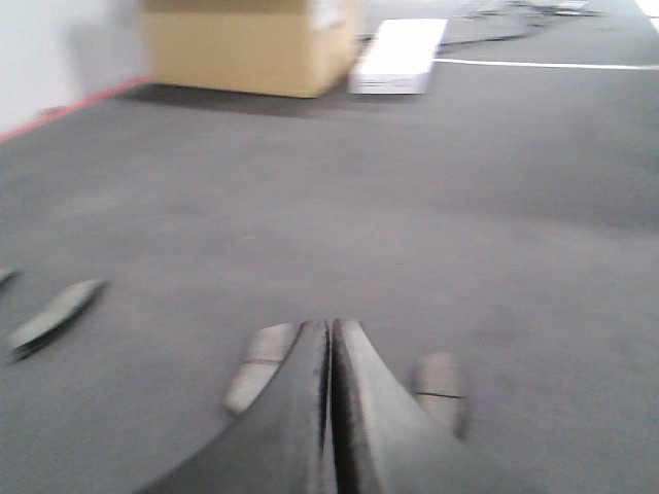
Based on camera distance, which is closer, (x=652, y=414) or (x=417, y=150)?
(x=652, y=414)

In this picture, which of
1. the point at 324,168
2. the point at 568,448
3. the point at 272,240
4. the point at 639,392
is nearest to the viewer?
the point at 568,448

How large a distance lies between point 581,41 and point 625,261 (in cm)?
104.5

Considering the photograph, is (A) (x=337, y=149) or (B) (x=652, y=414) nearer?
(B) (x=652, y=414)

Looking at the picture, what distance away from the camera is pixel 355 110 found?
3.356 feet

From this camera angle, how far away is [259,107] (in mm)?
1079

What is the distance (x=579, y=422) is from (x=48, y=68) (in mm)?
1207

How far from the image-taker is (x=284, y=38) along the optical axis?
1.055m

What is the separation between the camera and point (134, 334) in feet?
1.650

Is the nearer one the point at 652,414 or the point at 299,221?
the point at 652,414

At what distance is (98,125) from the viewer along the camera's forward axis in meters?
1.042

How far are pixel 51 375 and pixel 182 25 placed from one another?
90.3 centimetres

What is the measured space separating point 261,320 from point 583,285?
33.1 cm

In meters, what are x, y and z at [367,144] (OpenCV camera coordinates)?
(0.066, -0.149, 0.873)

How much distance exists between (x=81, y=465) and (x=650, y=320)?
1.650 feet

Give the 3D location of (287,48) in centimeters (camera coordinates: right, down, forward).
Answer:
(-8.6, -38.3, 106.6)

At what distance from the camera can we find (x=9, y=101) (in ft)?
3.464

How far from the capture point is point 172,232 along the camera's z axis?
0.665 metres

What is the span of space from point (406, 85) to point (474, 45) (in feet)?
1.506

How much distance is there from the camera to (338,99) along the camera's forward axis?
3.582 feet

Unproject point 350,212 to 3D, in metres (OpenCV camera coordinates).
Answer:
(0.029, -0.025, 0.681)

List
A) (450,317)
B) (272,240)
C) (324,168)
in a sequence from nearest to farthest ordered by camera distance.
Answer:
(450,317), (272,240), (324,168)

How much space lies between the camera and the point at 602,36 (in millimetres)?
1401
